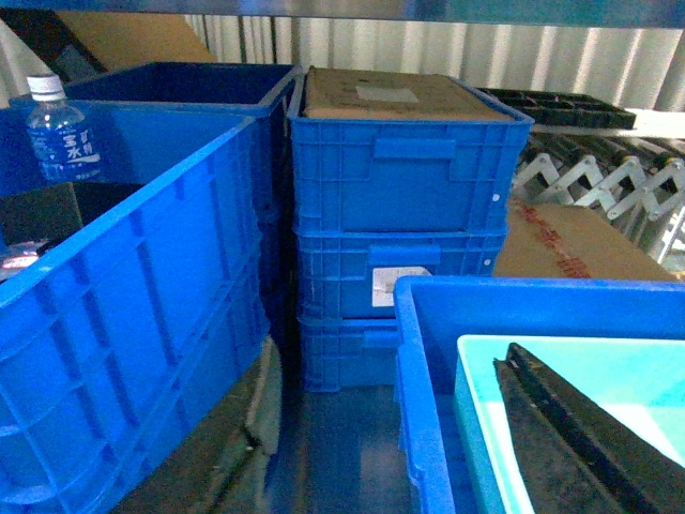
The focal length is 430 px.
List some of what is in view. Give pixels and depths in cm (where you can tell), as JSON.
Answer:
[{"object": "turquoise tub", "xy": [642, 375], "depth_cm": 51.4}, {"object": "water bottle", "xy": [59, 133]}]

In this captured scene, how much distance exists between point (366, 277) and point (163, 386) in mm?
351

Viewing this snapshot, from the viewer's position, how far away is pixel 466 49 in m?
1.52

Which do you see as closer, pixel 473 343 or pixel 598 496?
pixel 598 496

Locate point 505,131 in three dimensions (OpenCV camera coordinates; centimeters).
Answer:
(19.5, -17.6, 55.7)

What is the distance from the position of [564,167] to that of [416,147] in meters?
0.71

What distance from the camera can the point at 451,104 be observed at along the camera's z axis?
660 mm

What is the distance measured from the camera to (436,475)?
0.28 m

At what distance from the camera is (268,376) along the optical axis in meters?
0.09

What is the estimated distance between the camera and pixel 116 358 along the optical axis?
28.4cm

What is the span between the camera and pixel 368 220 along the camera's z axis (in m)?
0.61

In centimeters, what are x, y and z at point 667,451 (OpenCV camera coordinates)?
(35.1, 20.6, 48.6)

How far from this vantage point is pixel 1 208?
1.477 ft

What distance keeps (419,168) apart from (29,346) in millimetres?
467

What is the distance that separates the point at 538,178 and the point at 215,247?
90.5 centimetres

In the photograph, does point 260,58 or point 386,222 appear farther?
point 260,58

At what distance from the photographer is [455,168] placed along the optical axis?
0.58 meters

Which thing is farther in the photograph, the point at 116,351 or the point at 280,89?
the point at 280,89
